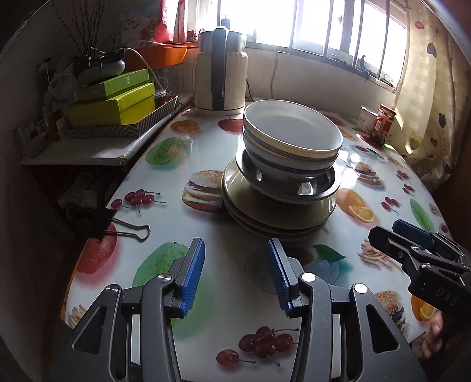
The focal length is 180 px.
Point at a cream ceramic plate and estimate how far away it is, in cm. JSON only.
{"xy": [272, 212], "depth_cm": 18.5}
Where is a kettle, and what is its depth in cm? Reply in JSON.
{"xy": [220, 75], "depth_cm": 31.5}
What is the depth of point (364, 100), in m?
0.55
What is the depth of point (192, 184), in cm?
25.6
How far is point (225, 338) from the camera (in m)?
0.12
